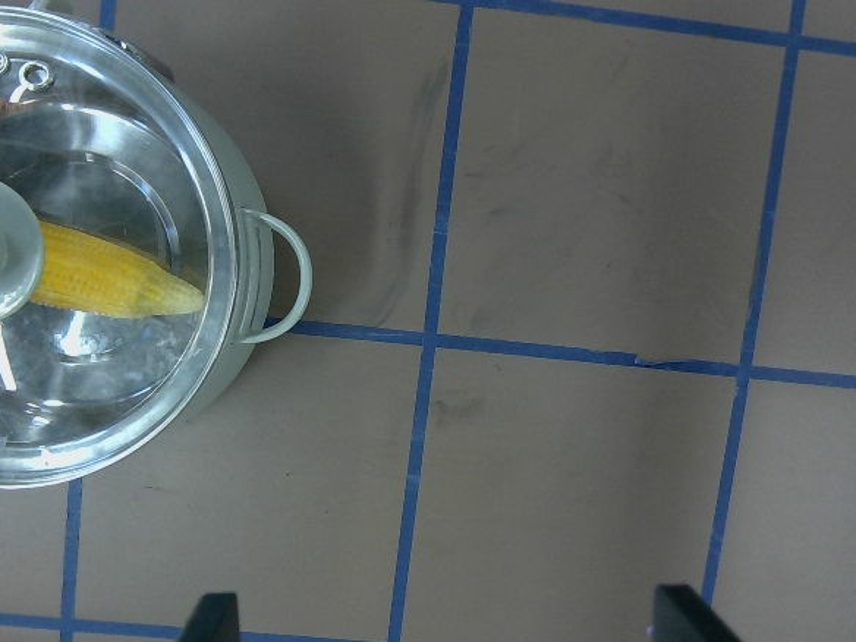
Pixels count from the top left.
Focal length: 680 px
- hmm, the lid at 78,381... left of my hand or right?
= left
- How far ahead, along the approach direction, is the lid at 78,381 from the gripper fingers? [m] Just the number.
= 0.254
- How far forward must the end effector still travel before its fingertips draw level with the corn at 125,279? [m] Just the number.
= 0.240
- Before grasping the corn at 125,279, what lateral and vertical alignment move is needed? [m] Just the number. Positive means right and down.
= (-0.166, -0.079)
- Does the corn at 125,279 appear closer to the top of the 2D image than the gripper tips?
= yes
